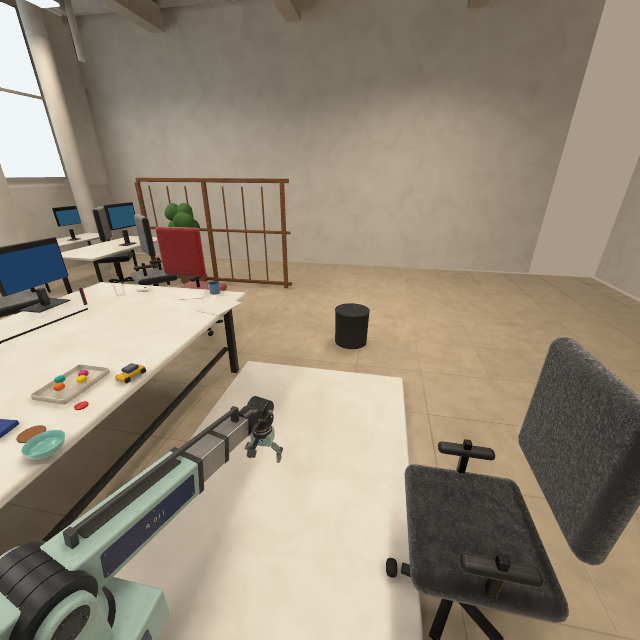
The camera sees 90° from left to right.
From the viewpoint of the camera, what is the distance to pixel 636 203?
497.2 centimetres

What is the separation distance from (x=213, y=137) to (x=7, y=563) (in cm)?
691.7

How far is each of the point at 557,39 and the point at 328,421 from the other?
6321 millimetres

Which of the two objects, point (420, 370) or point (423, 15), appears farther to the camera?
point (423, 15)

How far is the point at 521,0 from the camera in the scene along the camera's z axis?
453.5 centimetres

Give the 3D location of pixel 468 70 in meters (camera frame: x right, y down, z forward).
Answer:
(2.308, -3.877, 4.956)

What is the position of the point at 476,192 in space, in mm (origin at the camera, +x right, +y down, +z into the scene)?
(2753, -2243, 5610)

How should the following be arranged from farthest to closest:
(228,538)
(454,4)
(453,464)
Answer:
(454,4) → (453,464) → (228,538)

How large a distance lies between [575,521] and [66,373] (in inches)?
82.52

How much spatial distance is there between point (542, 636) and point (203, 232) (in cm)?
726.9

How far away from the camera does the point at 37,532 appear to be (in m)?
1.628

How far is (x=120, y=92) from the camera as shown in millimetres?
6034

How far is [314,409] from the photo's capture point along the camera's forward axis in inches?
95.30

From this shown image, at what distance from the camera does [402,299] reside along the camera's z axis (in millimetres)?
4683

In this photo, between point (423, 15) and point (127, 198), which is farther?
point (127, 198)

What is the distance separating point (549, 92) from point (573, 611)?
6381 millimetres

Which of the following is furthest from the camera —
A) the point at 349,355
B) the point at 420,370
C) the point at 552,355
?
the point at 349,355

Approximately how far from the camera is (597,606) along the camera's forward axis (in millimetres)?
1359

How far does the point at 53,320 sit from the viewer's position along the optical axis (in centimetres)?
220.8

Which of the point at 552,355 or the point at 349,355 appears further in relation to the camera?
the point at 349,355

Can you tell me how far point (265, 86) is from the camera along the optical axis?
5.552 m

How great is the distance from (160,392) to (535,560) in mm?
2618

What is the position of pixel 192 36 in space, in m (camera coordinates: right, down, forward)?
(-2.179, -4.846, 5.452)
